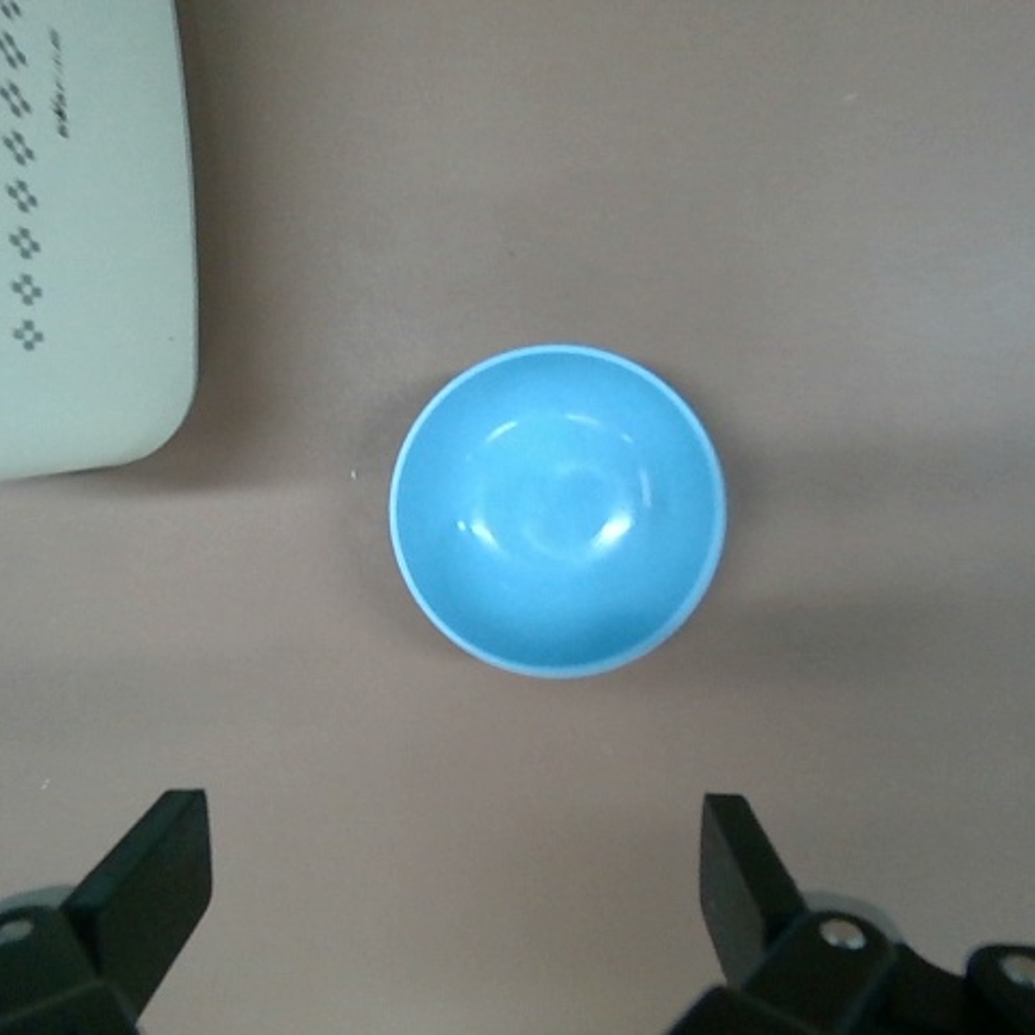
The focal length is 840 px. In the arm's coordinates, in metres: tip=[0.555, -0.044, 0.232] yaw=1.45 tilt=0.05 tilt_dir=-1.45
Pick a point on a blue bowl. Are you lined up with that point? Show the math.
Blue bowl: pixel (559, 486)
Where the gripper would land: (504, 624)
Offset right in the image ≈ 0.025 m
Offset up in the image ≈ 0.058 m
Image right, in the arm's axes = (cos(yaw), sin(yaw)) = (cos(1.45), sin(1.45)) = (0.121, 0.993)
Image up, in the arm's axes = (-sin(yaw), cos(yaw)) = (-0.993, 0.121)
Move = offset right × image right + offset up × image up = 0.025 × (0.121, 0.993) + 0.058 × (-0.993, 0.121) = (-0.055, 0.032) m
New position = tip + move = (0.555, -0.044) + (-0.055, 0.032) = (0.500, -0.012) m
Distance to move = √((-0.055)² + 0.032²) = 0.064 m
Lined up (within 0.02 m)? 0.064 ≥ 0.02, so no
